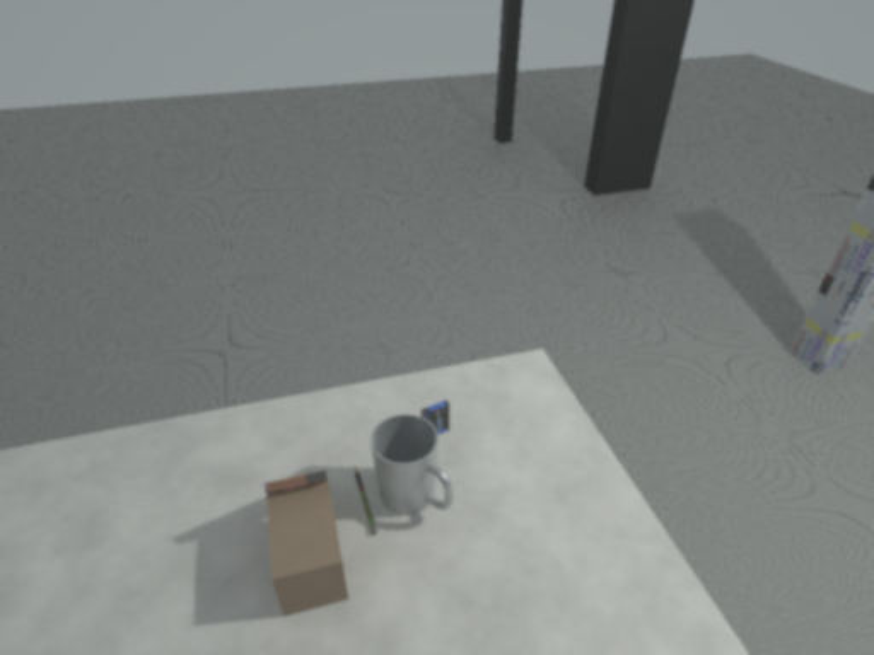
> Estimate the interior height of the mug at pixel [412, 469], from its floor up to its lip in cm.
9.4 cm.
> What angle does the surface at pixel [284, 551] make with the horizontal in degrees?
0 degrees.
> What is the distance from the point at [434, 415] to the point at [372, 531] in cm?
17.0 cm.
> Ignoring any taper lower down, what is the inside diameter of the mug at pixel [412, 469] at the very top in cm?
7.3 cm.
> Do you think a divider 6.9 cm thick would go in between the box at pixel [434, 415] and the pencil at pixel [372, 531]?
Yes.
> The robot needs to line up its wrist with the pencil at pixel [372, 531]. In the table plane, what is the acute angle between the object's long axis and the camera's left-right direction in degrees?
71 degrees.
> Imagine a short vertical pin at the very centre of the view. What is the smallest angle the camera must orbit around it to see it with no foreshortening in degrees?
37 degrees.
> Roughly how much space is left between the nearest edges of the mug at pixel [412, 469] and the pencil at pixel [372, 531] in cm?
1.5 cm.
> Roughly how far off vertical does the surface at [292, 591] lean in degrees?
0 degrees.
